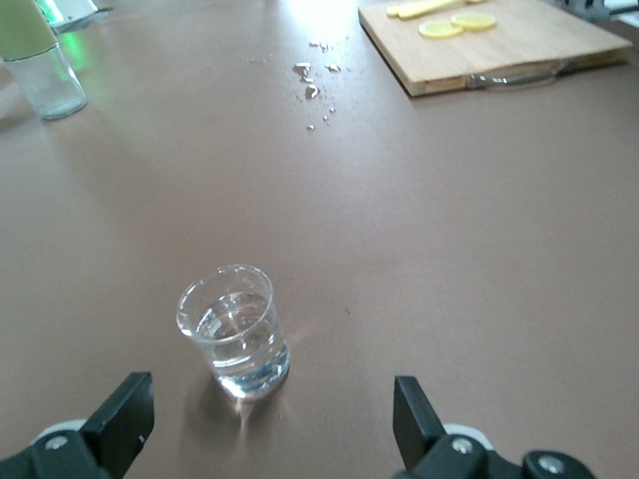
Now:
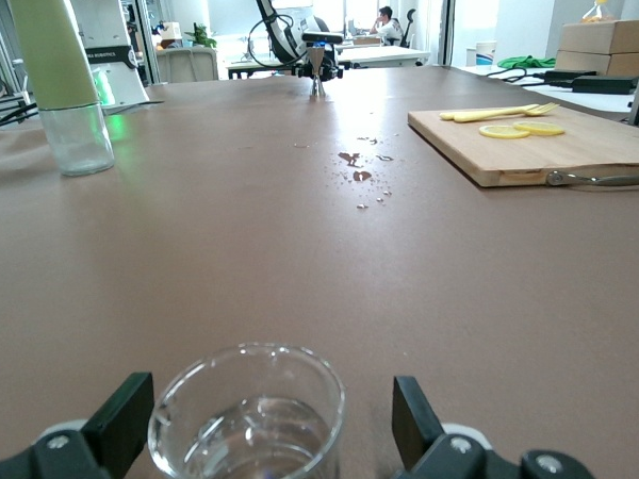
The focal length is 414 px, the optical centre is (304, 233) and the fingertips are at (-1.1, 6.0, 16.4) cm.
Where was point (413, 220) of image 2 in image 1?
[351, 138]
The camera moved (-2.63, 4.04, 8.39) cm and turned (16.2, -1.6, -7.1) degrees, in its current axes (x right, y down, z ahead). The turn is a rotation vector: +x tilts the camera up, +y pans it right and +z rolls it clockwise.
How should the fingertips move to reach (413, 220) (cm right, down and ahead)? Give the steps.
Match in image 1: (351, 138)
Lens distortion: small
Corrected for the turn = (351, 138) rotated by (-16.2, 1.6, 7.1) degrees = (366, 263)
Parallax in x = 366 - 413 = -47 px
Pixels from centre = 366 - 304 = 62 px
Depth = (focal length · move right - pixels from centre · move ahead) / parallax = (414 · (-2.63) - 62 · 8.39) / (-47) = (-1088.82 - 520.18) / (-47) = -1609 / (-47) = 34.2 cm
Right of the camera = (x - centre x) · depth / focal length = (413 - 304) · 34.2 / 414 = 9.0 cm
Down from the camera = (y - centre y) · depth / focal length = (220 - 233) · 34.2 / 414 = -1.1 cm
Offset = (right, down, depth) - fingertips = (9.0, -1.1, 34.2) - (-1.1, 6.0, 16.4) = (10.1, -7.1, 17.8) cm
Between the fingers? no
